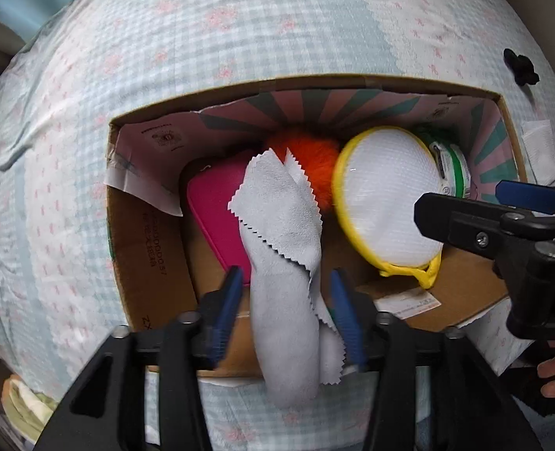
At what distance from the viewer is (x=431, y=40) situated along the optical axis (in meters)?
0.21

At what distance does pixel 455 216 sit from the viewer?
65 mm

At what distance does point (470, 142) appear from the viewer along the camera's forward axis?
6.90 inches

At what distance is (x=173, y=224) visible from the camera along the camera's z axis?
0.21m

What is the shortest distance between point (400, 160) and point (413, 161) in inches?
0.42

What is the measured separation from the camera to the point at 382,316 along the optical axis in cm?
7.9

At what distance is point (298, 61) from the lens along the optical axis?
226mm

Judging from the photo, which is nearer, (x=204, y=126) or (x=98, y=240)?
(x=204, y=126)

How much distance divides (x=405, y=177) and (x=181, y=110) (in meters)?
0.16

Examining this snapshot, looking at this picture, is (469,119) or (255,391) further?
(255,391)

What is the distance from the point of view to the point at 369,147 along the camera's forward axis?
0.530ft

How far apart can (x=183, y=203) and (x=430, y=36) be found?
0.40 metres

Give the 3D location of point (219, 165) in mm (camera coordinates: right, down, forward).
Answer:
(-48, -49, 190)

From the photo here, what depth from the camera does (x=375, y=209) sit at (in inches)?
6.40

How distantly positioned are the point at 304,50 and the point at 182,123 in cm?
18.4

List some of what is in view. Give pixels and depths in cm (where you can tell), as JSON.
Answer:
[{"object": "white folded cloth", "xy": [540, 149]}, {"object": "grey zigzag-edged cloth", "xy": [284, 254], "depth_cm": 12.4}, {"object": "open cardboard box", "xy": [147, 243], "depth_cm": 16.9}, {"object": "pink pouch", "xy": [214, 215], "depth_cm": 19.2}]

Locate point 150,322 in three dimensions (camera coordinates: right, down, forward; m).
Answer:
(-0.093, 0.072, 0.149)
